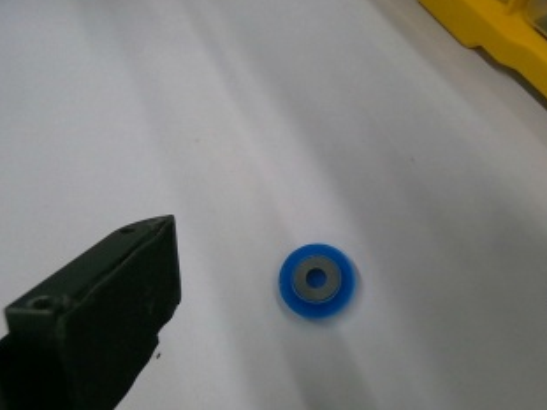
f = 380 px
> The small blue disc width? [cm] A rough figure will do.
3 centimetres.
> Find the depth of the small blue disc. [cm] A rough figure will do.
15 centimetres.
